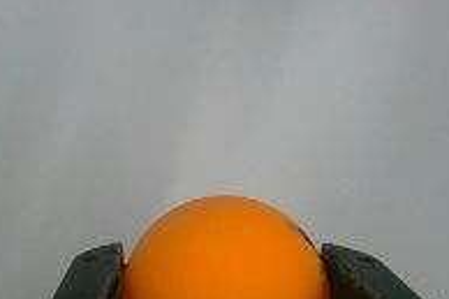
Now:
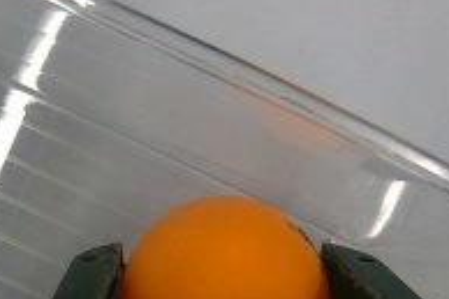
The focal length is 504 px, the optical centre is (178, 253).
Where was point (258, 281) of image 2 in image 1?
moved
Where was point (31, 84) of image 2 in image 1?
out of view
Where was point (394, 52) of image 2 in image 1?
out of view
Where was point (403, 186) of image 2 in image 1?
out of view
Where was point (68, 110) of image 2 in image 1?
out of view
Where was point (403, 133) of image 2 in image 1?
out of view
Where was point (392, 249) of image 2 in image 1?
out of view
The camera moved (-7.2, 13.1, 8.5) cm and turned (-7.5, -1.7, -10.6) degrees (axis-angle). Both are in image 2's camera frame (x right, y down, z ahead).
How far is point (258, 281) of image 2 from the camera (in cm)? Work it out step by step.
Match in image 1: it moved, so can't triangulate
Depth by eye ≈ 7.6 cm
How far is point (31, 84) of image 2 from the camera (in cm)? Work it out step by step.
Match in image 1: out of view, so can't triangulate
Depth by eye ≈ 14.5 cm
